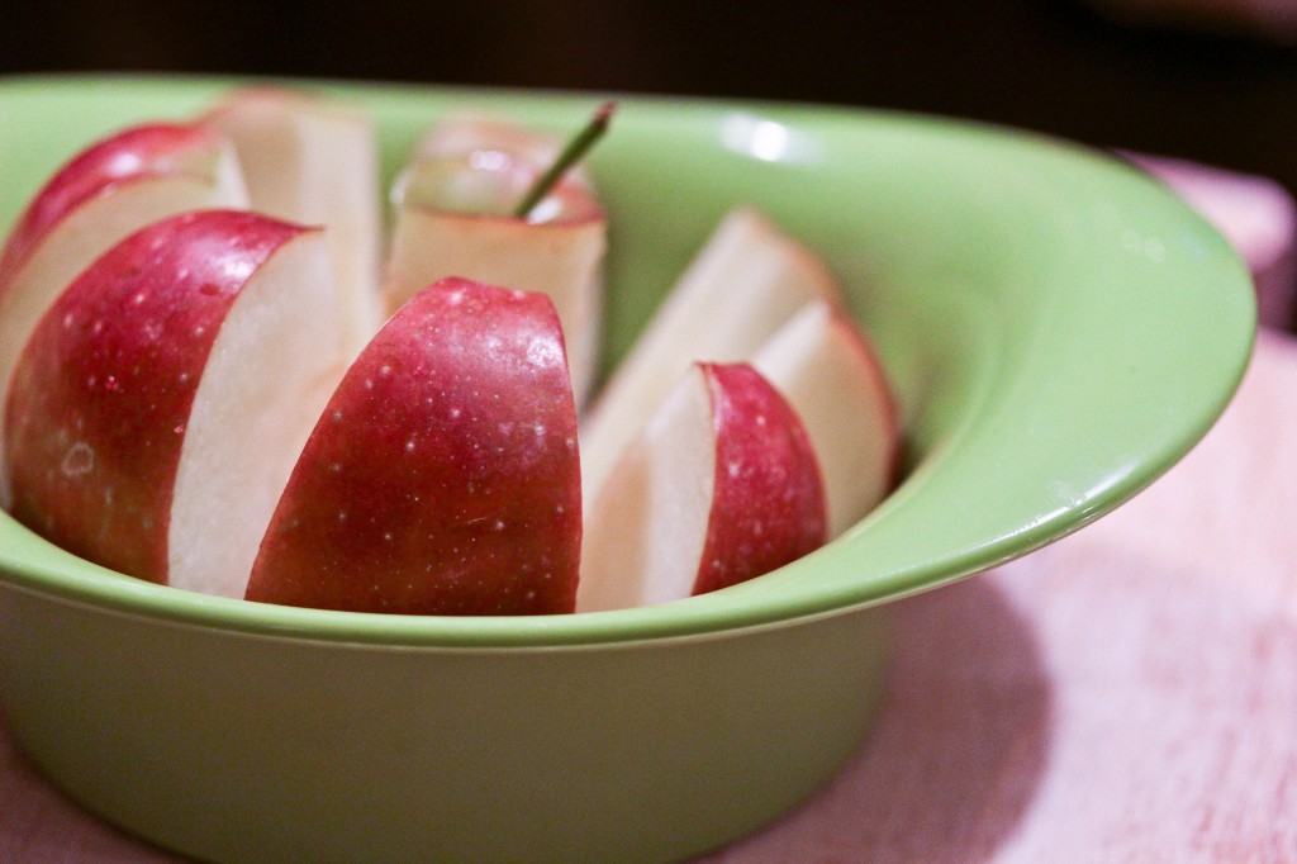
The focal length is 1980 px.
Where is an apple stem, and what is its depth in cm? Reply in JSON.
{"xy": [568, 158], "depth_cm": 33.7}
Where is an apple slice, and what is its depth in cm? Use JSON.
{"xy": [438, 469], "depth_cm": 26.8}
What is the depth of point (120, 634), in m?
0.257
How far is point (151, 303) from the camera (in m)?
0.282
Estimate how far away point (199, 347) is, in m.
0.277
